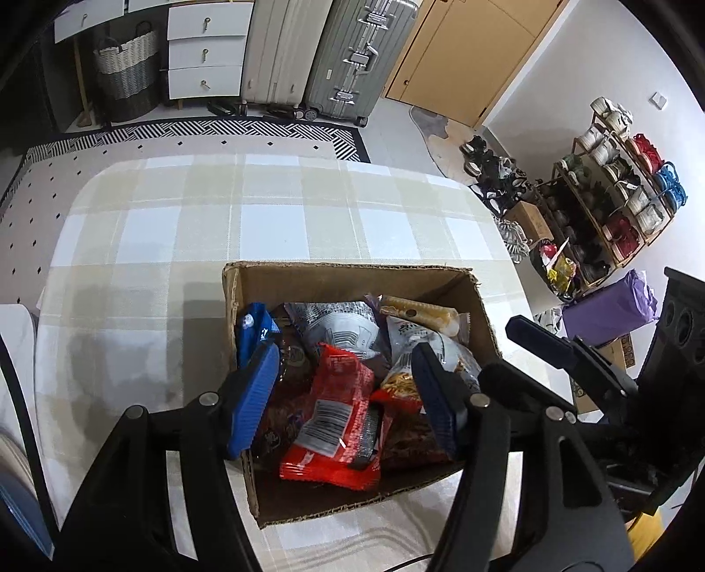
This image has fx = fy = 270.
From the camera's viewpoint, is the snack-crowded box seen at <353, 282> closer in than the surface at <168, 102>? Yes or no? yes
The checked worktop seen at <185, 229> is less than 5 inches from camera, true? Yes or no? no
The surface at <451, 476> — depth in inches? approximately 8.8 inches
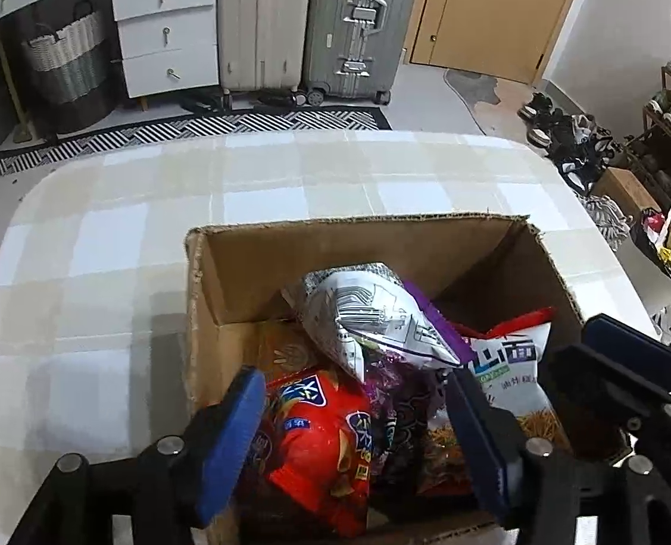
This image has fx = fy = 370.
From the camera's viewpoint, is the checked counter seen at <98, 239> closer in than the cardboard box seen at <223, 287>? Yes or no? no
The surface at <327, 71> is less than 24 inches from camera, true? Yes or no? no
The dark purple packet seen at <408, 429> — depth in inches? approximately 6.4 inches
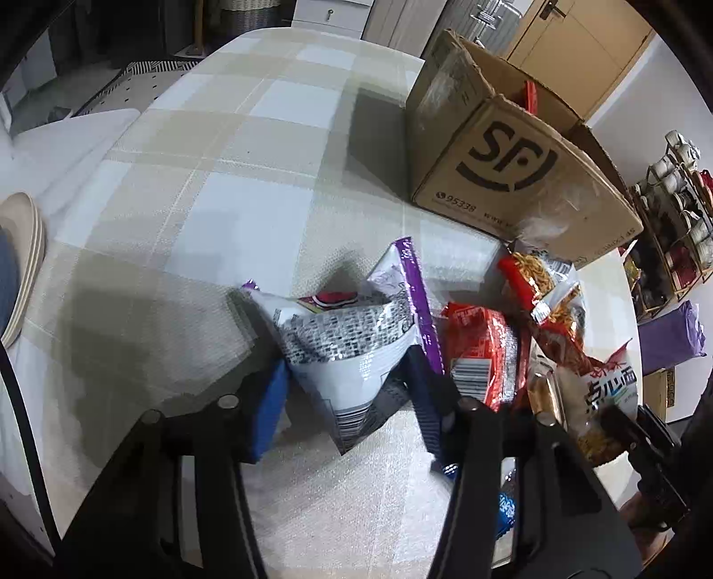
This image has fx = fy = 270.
From the camera's viewpoint, is the surface at <452, 218> closer in than the stiff cardboard box seen at <512, 178>? Yes or no? no
The surface at <170, 252> is less than 2.7 inches from camera, true? Yes or no? no
The surface at <142, 170> — depth in inches? approximately 5.7 inches
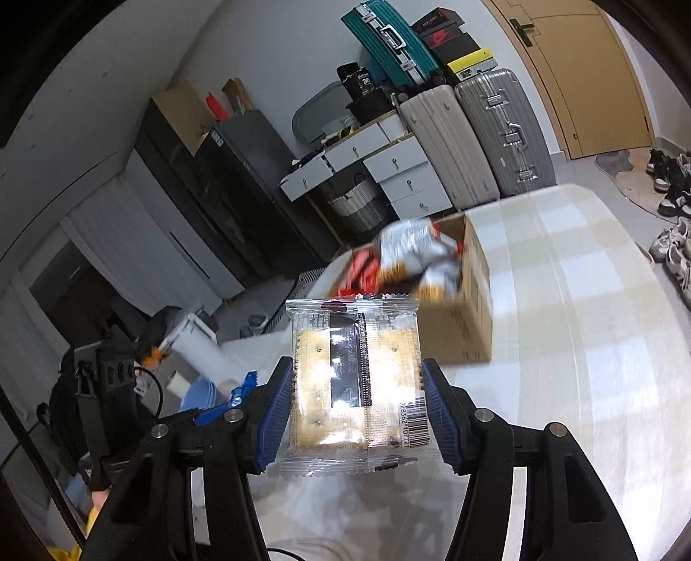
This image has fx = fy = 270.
From the camera's viewpoint, is the surface at <297, 221> closer in than the surface at <323, 159>? Yes or no? no
The surface at <570, 330> is less than 5 inches from camera, true? Yes or no? no
The surface at <447, 83> — depth in inches? approximately 40.3 inches
